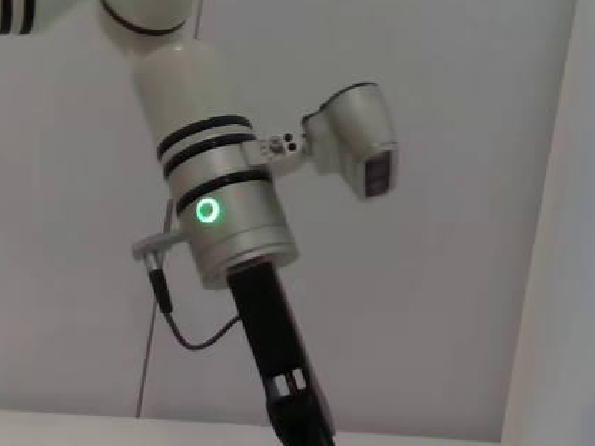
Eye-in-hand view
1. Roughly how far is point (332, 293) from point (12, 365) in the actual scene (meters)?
Approximately 0.283 m.
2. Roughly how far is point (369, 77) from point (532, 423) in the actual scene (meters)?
Approximately 0.364 m.
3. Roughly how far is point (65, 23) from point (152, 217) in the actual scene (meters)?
Approximately 0.174 m.
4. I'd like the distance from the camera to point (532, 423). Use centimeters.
Around 83.2 cm.
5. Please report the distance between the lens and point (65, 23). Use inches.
27.6 in.
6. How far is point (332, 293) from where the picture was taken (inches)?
The camera is 31.7 in from point (332, 293).
